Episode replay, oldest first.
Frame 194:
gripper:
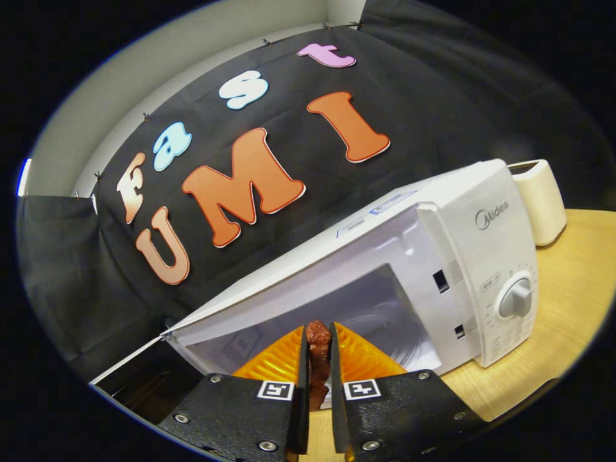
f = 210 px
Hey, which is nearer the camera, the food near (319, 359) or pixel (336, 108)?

The food near (319, 359) is the nearer one.

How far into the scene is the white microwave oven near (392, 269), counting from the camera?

Around 0.140m.

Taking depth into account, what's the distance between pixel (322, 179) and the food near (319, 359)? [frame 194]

0.530m

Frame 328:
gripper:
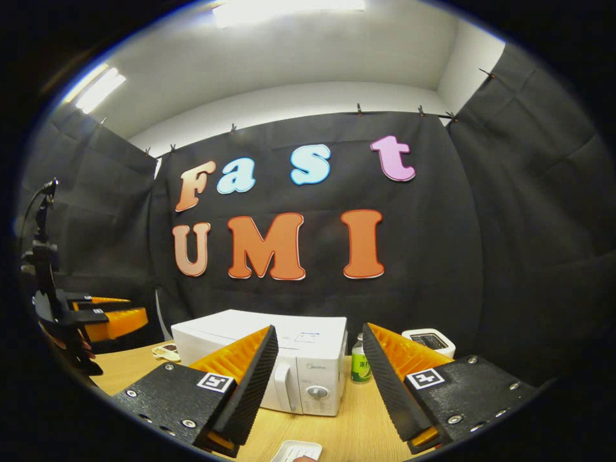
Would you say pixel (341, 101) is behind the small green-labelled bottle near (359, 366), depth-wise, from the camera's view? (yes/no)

yes

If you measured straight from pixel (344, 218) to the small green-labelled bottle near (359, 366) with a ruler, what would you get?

Around 0.601m, point to point.

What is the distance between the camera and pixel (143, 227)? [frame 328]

The depth is 1.004m.

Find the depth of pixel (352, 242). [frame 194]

0.142m, roughly.

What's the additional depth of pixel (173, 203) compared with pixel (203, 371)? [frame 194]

About 0.450m further away.

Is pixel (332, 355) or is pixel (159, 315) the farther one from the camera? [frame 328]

I think pixel (159, 315).

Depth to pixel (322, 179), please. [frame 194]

Pixel (322, 179) sits about 0.563m away.

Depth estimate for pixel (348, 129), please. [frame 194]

Around 0.535m.

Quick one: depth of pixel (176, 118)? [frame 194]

It's roughly 0.619m from the lens.

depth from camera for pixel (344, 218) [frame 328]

The depth is 0.793m.

